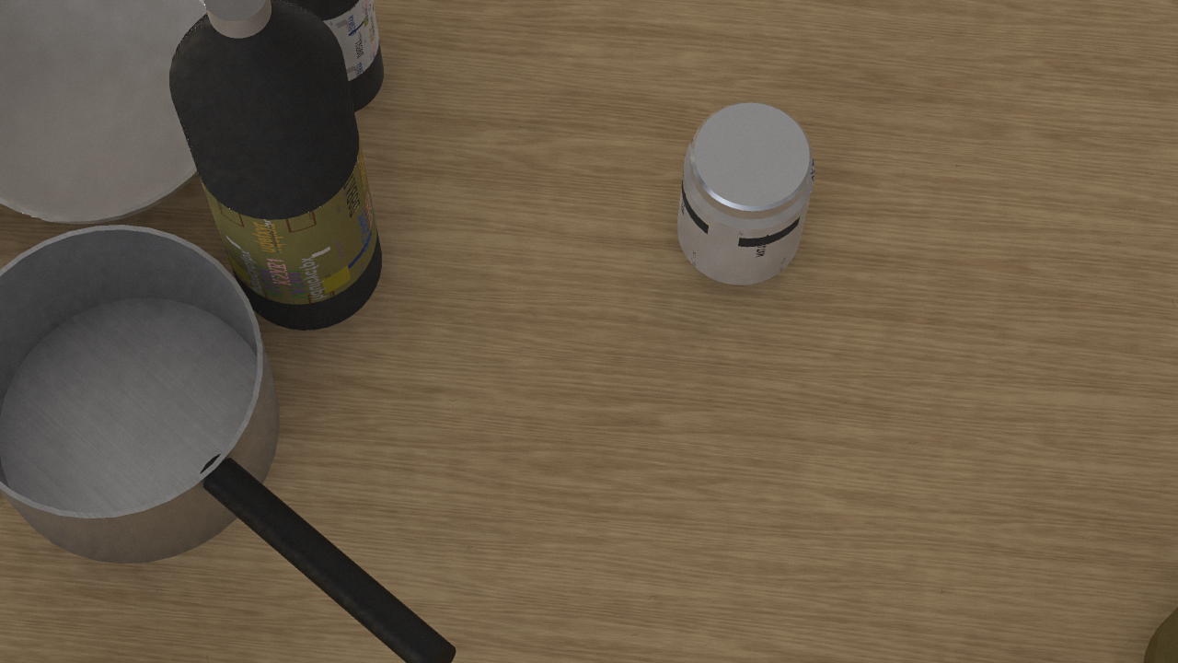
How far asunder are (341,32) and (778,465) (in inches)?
13.94

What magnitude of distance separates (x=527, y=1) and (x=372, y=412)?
11.37 inches

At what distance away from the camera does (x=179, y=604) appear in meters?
1.229

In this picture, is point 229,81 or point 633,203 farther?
point 633,203

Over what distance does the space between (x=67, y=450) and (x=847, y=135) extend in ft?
1.652

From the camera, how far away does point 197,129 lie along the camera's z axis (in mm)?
1077

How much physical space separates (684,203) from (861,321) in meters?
0.133

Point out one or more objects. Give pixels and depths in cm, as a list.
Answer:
- bowl (91, 107): 134.1 cm
- pot (150, 411): 126.8 cm

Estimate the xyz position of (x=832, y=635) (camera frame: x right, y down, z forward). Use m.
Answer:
(0.137, 0.171, 1.225)

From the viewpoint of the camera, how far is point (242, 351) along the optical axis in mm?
1282

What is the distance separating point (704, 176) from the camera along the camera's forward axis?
3.987 feet

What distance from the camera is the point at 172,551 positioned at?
4.034 ft

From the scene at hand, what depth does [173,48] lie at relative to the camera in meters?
1.340

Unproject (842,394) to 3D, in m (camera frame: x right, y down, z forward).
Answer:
(0.148, 0.037, 1.280)

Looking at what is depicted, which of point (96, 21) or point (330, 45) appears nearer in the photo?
point (330, 45)

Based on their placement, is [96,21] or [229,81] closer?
[229,81]

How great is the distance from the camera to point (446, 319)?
1.295 meters

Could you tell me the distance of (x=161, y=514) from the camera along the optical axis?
1.166 metres
